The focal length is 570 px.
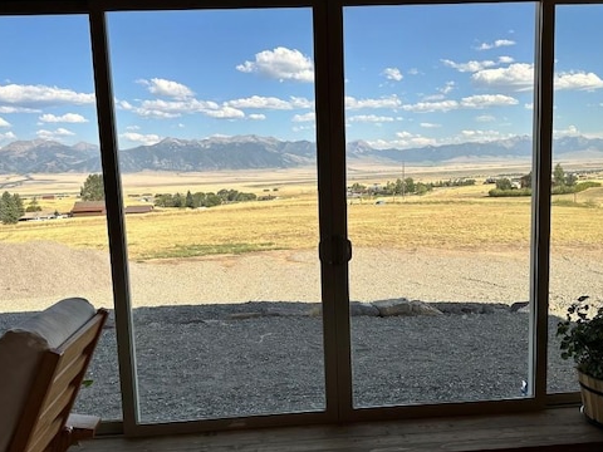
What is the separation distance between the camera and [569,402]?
3.22m

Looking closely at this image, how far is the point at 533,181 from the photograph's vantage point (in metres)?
3.10

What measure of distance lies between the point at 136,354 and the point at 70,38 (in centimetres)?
166

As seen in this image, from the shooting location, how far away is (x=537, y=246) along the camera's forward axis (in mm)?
3102

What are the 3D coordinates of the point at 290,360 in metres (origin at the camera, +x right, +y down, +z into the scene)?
(-0.06, 0.75, 3.12)

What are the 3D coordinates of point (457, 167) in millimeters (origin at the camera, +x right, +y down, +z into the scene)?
(836, -310, 3058)

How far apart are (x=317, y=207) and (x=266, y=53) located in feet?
2.72

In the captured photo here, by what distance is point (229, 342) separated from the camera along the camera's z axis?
310 cm

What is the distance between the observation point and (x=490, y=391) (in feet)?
10.5

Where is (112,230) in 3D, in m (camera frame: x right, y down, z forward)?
(-0.97, 0.02, 2.92)

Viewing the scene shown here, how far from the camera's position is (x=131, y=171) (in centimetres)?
294

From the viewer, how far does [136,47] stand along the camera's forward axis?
113 inches

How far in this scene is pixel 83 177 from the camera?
2916 millimetres

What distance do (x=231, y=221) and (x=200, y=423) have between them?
3.65 feet

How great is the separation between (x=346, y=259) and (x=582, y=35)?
68.2 inches

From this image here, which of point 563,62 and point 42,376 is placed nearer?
point 42,376

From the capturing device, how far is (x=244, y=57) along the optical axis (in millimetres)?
2940

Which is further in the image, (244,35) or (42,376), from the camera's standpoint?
(244,35)

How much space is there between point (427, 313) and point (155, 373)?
60.9 inches

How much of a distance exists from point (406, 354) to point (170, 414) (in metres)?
1.35
